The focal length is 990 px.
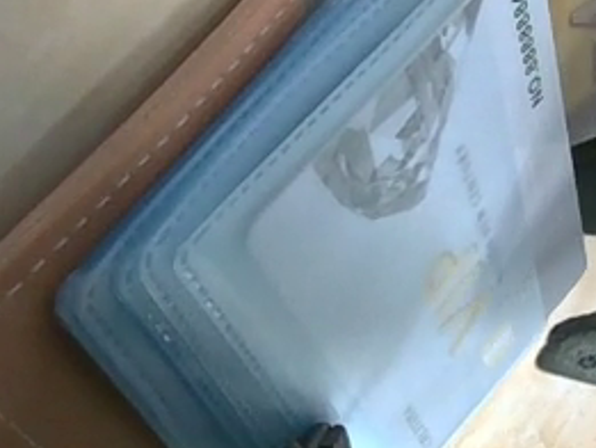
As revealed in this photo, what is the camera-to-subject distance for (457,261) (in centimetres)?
14.9

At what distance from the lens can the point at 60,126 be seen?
106 millimetres

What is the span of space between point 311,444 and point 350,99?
4.5cm

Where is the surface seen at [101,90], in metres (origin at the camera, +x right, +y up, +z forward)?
(-0.019, 0.013, 0.108)

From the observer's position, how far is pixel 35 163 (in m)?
0.105

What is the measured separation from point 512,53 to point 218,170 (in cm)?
4.9

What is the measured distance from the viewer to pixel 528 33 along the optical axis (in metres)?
0.135

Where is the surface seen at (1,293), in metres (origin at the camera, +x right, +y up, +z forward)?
(-0.028, -0.007, 0.102)

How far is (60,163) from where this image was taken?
107 millimetres

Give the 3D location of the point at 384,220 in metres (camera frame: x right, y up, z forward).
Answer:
(0.012, 0.000, 0.130)

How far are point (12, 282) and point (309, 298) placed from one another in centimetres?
3.7

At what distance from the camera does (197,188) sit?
0.107m

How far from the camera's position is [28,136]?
0.338 ft

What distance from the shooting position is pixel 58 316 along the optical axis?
10.5cm

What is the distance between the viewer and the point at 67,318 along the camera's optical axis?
4.09 inches
